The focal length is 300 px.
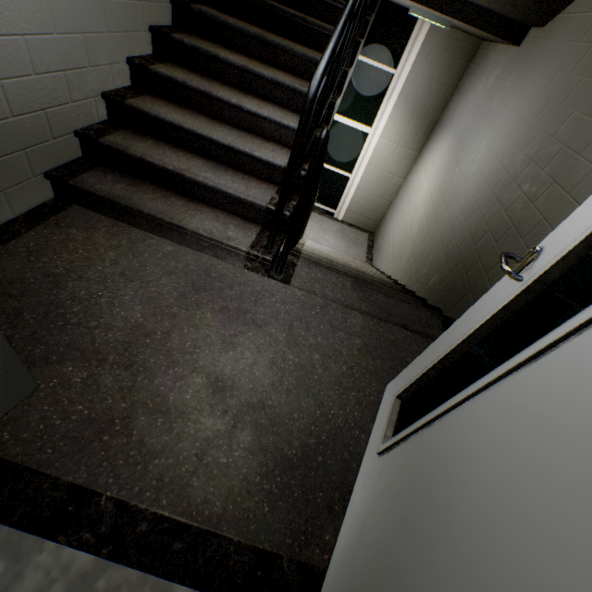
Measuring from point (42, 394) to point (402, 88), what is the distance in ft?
19.2

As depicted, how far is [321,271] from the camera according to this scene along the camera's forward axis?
87.8 inches

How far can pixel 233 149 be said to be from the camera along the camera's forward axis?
2066mm

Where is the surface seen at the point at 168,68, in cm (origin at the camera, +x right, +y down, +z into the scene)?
(-95, -170, 221)

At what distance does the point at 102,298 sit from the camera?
156 cm

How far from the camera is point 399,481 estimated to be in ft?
3.11

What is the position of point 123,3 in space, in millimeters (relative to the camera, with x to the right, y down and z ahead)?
(-1126, -1911, 1932)

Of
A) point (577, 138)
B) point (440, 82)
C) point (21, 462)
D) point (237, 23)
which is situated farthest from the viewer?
point (440, 82)

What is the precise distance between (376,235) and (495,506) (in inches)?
236

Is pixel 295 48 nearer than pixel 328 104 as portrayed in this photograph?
No

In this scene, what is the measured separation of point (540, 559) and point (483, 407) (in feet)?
1.19

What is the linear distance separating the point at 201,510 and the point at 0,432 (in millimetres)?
781

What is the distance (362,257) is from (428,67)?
10.1 ft

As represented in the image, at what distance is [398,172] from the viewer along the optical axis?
560cm

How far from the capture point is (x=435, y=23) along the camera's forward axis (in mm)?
3496

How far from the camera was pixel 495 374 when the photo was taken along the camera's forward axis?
771 millimetres

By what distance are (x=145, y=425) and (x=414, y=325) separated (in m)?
1.75

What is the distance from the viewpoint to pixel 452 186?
133 inches

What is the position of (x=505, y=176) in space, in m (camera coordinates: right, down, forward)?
(1.72, -0.98, 2.43)

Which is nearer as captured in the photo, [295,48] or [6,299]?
[6,299]

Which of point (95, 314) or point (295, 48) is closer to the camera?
point (95, 314)

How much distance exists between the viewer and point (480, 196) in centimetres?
269

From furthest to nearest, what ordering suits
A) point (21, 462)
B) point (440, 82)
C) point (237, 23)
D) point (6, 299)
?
point (440, 82) > point (237, 23) > point (6, 299) > point (21, 462)
